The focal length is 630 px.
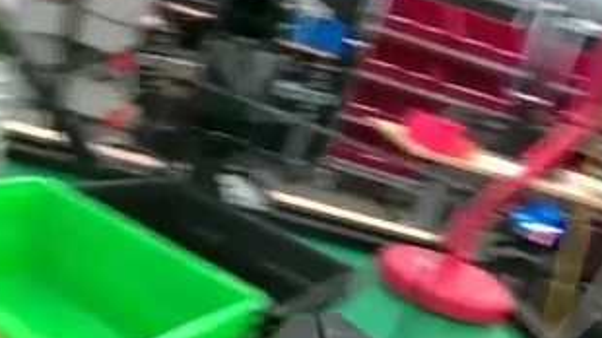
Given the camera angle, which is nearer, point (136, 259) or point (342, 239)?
point (136, 259)

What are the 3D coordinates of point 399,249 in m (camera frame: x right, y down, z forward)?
(0.105, 0.089, 0.690)

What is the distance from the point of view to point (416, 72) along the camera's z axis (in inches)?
148.70

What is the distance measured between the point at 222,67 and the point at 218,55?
0.038 feet

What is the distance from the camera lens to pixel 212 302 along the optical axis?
0.31 meters

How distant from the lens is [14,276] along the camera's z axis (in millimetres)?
351

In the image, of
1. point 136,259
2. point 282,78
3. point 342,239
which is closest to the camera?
point 136,259

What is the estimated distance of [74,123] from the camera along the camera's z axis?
699 millimetres

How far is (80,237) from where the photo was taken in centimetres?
34.4

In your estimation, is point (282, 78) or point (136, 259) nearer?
point (136, 259)

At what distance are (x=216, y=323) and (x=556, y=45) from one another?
13.069 ft

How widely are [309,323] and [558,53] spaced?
4102 millimetres

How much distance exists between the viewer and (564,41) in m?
3.87

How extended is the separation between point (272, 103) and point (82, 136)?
0.25 meters

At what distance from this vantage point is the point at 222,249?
45.7 centimetres

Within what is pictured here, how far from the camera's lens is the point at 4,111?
0.62 meters

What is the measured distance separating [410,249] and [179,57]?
326mm

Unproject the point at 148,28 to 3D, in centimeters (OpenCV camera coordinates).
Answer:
(-13.4, -12.1, 54.9)

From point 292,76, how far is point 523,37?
11.631 ft

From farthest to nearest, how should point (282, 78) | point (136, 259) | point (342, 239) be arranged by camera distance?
point (342, 239)
point (282, 78)
point (136, 259)

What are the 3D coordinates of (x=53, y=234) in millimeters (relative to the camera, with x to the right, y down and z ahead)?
(-144, 38, 352)

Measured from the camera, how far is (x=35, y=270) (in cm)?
35.9
